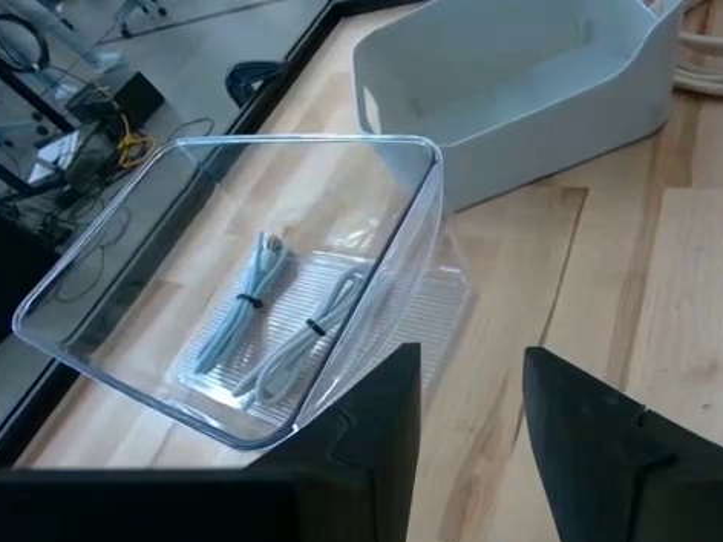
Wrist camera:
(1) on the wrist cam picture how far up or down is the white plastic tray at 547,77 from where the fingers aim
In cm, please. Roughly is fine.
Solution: The gripper's vertical error to the white plastic tray at 547,77, expressed in its own frame, is 7 cm up.
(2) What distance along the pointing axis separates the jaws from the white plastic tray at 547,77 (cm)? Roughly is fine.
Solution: Looking down the gripper's axis, the fingertips are behind the white plastic tray at 547,77 by 32 cm.
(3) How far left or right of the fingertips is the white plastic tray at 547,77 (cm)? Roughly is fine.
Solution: Measured sideways from the fingers, the position of the white plastic tray at 547,77 is 8 cm to the right.
